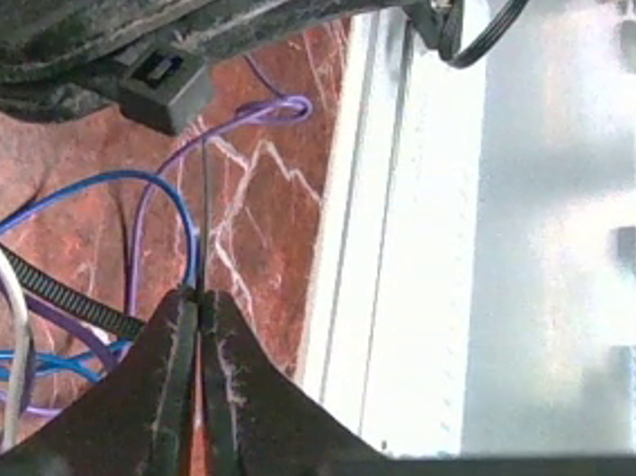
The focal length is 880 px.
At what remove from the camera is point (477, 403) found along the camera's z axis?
16.65 inches

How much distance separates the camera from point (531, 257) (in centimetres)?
51.7

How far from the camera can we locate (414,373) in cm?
36.2

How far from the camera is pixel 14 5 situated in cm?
9.2

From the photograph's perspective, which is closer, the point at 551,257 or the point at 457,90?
the point at 457,90

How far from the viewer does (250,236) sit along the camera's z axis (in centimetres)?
26.9

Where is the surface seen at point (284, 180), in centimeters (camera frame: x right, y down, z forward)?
(-1.2, -1.9, 29.0)

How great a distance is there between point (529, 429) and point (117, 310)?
0.33m

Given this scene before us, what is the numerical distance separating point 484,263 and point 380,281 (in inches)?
4.67

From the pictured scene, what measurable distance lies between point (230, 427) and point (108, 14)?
45 millimetres

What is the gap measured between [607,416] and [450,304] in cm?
29.1

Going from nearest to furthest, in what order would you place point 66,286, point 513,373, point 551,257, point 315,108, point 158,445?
point 158,445 < point 66,286 < point 315,108 < point 513,373 < point 551,257

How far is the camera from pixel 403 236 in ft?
1.20

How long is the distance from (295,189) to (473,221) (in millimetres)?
166

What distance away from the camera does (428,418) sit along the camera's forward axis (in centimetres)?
37.0

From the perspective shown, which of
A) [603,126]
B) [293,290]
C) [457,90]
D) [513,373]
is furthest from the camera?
[603,126]

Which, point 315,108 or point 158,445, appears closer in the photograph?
point 158,445

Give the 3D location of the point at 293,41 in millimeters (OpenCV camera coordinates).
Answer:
(-9, -68, 304)

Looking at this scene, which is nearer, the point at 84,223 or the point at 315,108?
the point at 84,223

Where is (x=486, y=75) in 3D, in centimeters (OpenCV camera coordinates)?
(8.8, -8.7, 47.9)

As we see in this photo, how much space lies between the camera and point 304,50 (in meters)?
0.31

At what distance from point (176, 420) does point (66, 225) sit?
0.12 m

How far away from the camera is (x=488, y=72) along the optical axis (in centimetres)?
48.4
